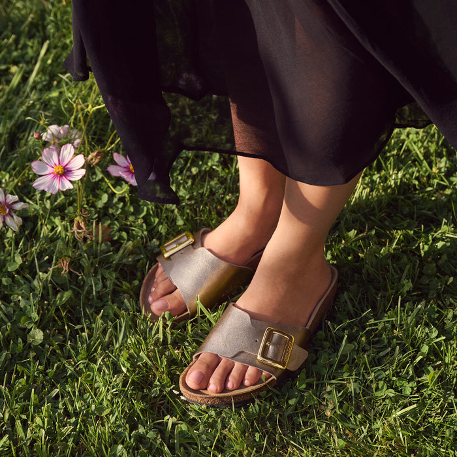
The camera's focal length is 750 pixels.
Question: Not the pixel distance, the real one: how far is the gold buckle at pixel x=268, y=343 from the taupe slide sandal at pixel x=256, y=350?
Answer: The gold buckle at pixel x=268, y=343 and the taupe slide sandal at pixel x=256, y=350 sit about 0.016 metres from each other.

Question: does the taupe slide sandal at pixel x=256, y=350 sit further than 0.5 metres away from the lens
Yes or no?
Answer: yes

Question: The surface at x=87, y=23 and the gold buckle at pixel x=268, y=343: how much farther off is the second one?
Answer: The gold buckle at pixel x=268, y=343 is more remote from the camera than the surface at x=87, y=23 by 0.149 metres.

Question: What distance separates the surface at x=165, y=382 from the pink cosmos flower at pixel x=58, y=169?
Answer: The pink cosmos flower at pixel x=58, y=169 lies at a distance from the surface at x=165, y=382 of about 0.315 metres.

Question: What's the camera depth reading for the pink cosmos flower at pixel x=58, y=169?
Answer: The pink cosmos flower at pixel x=58, y=169 is at a depth of 0.994 metres.

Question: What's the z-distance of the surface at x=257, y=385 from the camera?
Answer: Relative to the camera, the surface at x=257, y=385 sits at a depth of 0.878 metres.

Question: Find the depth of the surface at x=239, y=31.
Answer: The surface at x=239, y=31 lies at roughly 0.778 metres from the camera.

